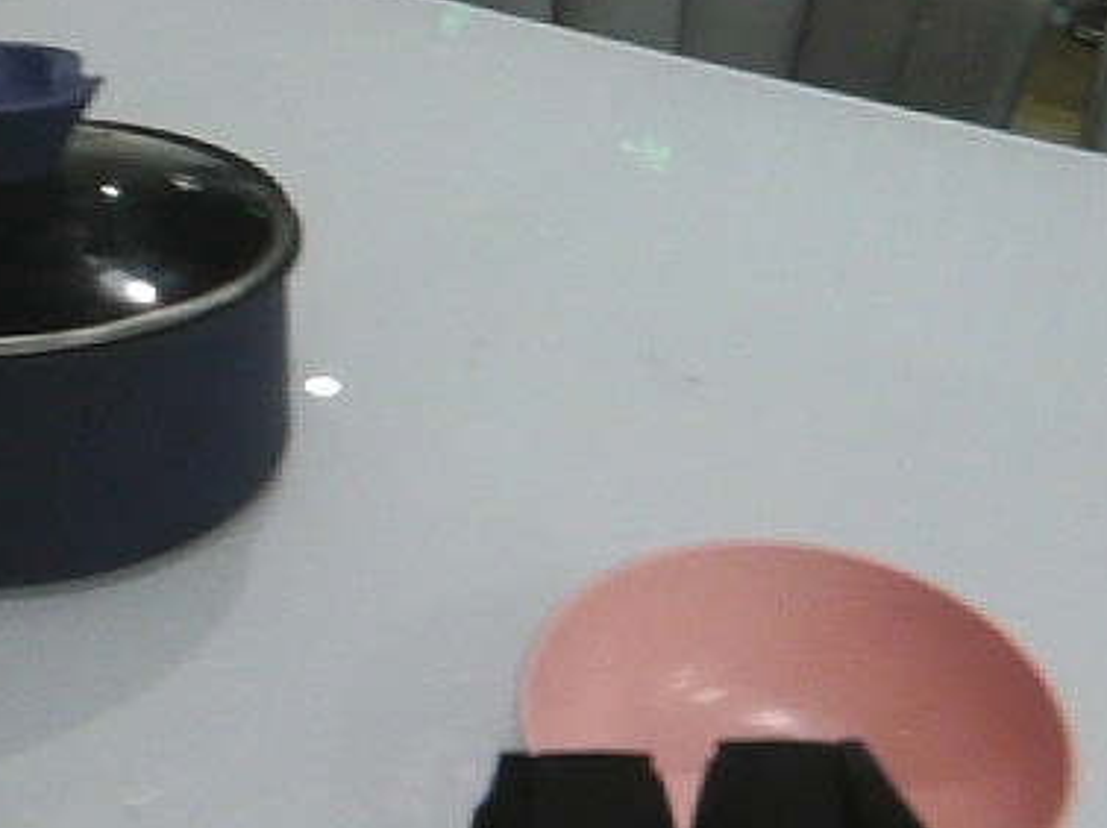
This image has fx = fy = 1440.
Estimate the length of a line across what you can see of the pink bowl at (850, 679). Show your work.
Physical span ≈ 13.1 cm
Edges: (531, 657), (1072, 749)
Span in pixels = √((1072 − 531)² + (749 − 657)²) = 549 px
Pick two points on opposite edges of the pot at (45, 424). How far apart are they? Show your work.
Physical span ≈ 17.1 cm
Edges: (10, 42), (10, 585)
Span in pixels = 585 − 42 = 543 px
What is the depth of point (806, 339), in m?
0.639
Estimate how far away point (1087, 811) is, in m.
0.412
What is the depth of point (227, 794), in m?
0.387
